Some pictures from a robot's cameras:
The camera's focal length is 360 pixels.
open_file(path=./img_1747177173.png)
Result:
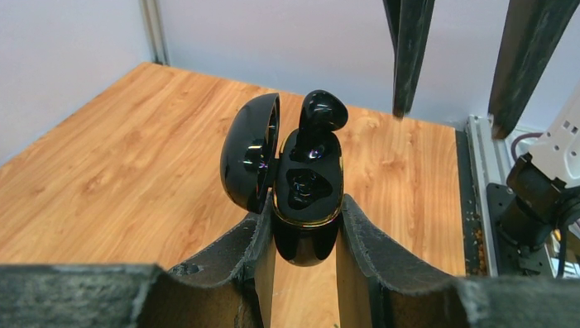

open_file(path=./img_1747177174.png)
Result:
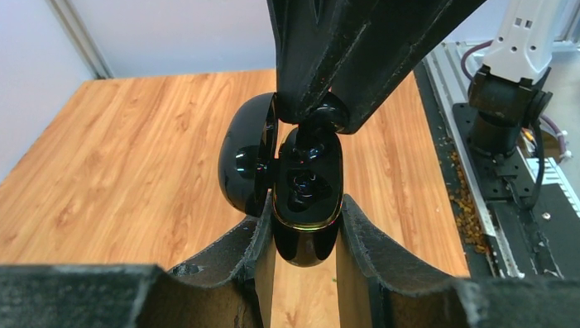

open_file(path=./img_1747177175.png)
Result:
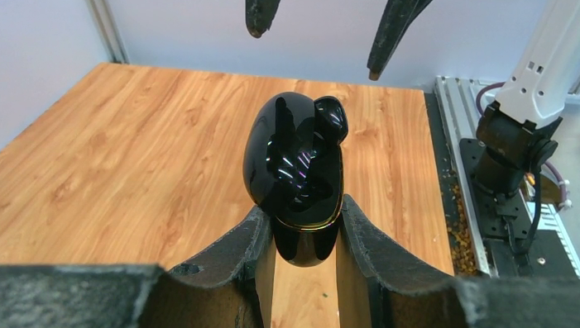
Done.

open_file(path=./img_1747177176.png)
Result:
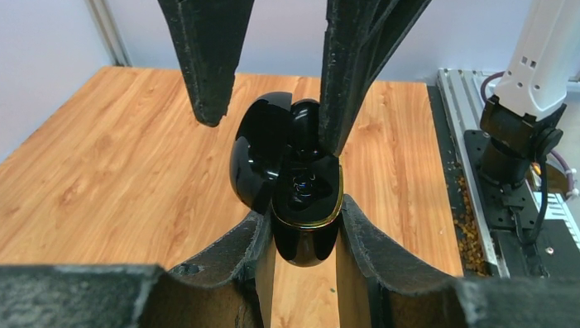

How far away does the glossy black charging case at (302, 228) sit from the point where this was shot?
104 mm.
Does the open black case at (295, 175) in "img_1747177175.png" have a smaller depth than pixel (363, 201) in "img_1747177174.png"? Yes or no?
Yes.
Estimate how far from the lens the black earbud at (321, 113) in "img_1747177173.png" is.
129 mm.
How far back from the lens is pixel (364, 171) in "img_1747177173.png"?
604 mm.
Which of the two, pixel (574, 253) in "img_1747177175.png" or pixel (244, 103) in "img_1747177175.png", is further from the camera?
Pixel (244, 103) in "img_1747177175.png".
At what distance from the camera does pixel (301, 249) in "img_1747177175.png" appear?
111 mm.
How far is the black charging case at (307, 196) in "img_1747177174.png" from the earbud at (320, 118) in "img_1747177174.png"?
30 mm.
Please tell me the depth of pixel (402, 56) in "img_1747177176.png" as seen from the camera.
741 mm.
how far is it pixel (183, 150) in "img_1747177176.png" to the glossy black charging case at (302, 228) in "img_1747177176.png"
530 mm.
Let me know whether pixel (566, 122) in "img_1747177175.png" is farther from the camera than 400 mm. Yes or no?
Yes.
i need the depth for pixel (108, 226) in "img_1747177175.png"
493 mm.
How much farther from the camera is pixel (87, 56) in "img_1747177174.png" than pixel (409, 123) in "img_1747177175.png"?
168 mm.
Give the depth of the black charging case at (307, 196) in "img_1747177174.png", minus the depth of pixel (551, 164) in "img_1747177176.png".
-409 mm.
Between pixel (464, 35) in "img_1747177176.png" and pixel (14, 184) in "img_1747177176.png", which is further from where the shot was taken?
Pixel (464, 35) in "img_1747177176.png".
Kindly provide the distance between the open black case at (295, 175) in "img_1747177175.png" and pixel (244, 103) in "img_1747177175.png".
601 mm.
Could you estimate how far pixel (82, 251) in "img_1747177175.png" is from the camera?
467 mm.
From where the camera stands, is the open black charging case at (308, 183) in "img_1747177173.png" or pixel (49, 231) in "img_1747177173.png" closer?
The open black charging case at (308, 183) in "img_1747177173.png".
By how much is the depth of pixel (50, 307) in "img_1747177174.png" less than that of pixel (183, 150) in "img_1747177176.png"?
568 mm.
